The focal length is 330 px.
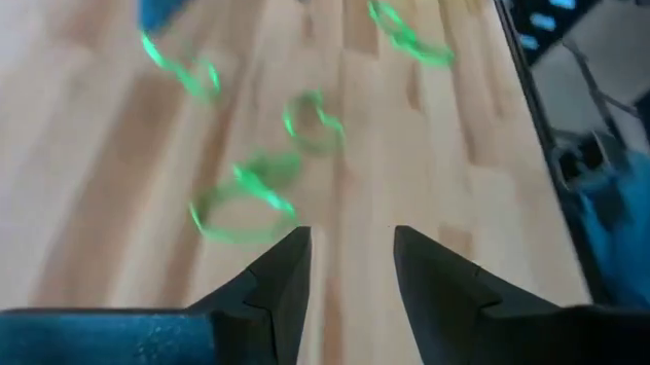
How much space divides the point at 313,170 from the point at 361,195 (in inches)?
1.77

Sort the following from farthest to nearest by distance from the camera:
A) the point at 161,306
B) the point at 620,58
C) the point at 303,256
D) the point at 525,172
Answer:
the point at 620,58 → the point at 525,172 → the point at 161,306 → the point at 303,256

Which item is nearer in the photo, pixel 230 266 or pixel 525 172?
pixel 230 266

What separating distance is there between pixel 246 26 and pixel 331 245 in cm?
24.3

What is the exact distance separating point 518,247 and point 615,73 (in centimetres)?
246.1

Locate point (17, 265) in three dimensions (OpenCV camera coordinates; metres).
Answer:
(-0.183, 0.050, 0.196)

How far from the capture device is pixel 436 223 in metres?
0.277

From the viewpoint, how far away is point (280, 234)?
0.796ft

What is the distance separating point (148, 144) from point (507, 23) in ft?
1.587

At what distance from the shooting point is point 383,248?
256mm

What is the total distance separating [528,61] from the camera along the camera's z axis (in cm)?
42.8

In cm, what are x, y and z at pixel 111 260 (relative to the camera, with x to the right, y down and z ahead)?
(-13.5, 5.0, 20.9)

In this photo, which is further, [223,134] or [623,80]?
[623,80]

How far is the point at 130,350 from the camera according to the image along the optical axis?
1.40 inches

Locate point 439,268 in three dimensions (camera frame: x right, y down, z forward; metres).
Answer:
(0.025, 0.019, 0.074)

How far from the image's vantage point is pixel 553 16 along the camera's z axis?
60.3cm

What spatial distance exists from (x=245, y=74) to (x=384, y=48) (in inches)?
6.39

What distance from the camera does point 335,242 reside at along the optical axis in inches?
9.83

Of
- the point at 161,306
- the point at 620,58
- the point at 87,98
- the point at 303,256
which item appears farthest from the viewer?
the point at 620,58

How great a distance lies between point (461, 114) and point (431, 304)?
0.314 metres

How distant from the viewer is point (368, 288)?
238 mm

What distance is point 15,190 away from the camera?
0.216m

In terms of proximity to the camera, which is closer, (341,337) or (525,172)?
(341,337)
